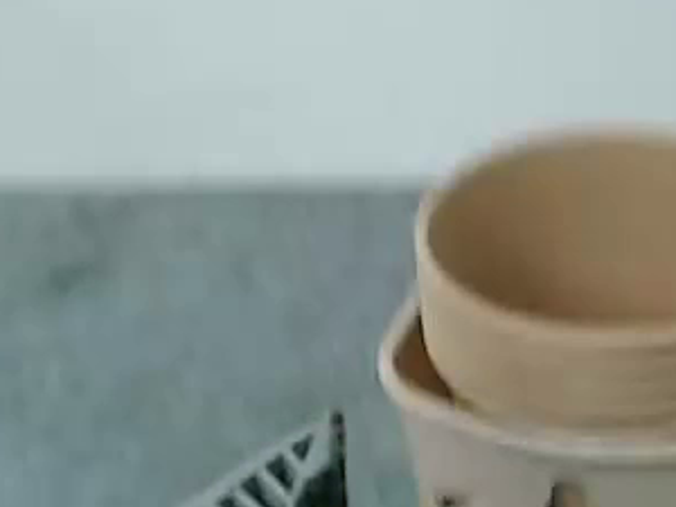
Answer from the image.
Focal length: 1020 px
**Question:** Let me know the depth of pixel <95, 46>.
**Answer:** Its depth is about 26.1 in.

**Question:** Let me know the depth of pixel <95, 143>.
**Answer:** Its depth is about 27.5 in.

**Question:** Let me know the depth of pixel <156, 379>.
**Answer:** Its depth is about 17.6 in.

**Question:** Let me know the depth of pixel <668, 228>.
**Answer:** Its depth is about 8.7 in.

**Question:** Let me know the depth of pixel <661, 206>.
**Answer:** Its depth is about 8.7 in.

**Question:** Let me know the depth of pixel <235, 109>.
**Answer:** Its depth is about 25.8 in.

